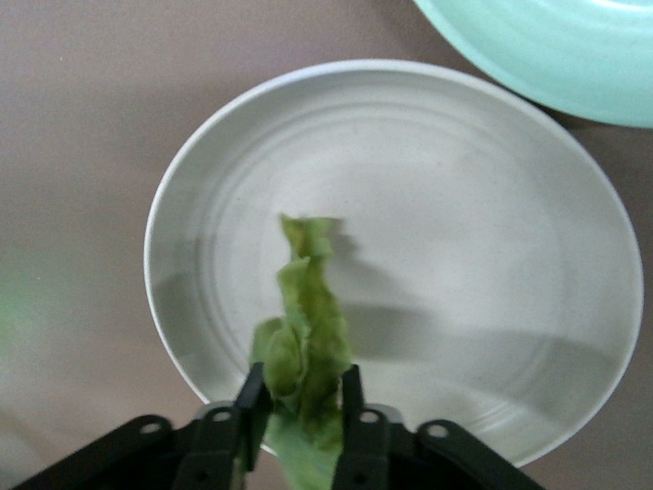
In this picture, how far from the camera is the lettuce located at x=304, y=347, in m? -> 0.141 meters
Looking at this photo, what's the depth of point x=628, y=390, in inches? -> 6.8 inches
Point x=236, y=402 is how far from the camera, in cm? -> 13.0 centimeters
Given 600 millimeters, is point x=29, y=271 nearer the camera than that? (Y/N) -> Y
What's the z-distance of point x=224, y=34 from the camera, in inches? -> 5.7 inches
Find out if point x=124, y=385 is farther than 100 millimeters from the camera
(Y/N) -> Y
